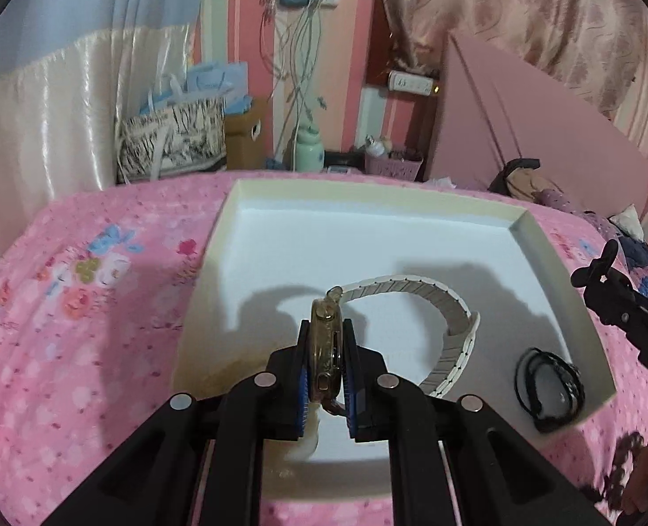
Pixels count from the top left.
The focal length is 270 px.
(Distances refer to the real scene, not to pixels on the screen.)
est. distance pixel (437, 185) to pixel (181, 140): 0.716 meters
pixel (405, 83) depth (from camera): 0.695 meters
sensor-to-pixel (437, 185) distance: 0.780 meters
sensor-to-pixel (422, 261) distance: 0.228 meters
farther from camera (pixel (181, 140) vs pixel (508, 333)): pixel (181, 140)
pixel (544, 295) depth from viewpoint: 0.213 meters
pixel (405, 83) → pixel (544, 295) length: 0.768 meters
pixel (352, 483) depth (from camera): 0.111 meters
